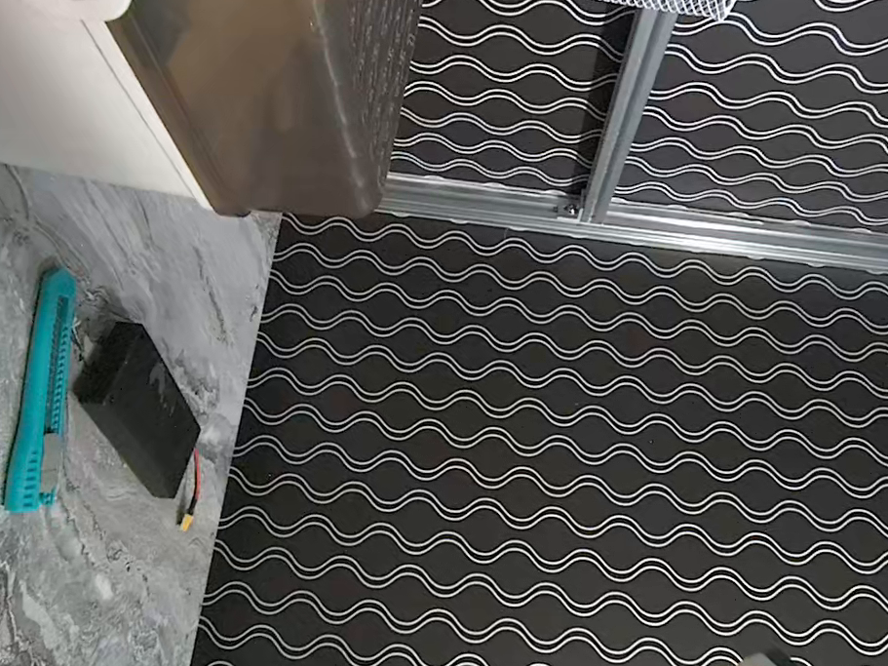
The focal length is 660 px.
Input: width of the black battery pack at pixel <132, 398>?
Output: 6.9cm
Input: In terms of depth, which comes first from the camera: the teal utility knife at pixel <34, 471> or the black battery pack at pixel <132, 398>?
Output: The teal utility knife
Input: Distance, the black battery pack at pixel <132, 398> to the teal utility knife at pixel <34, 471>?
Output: 8.7cm
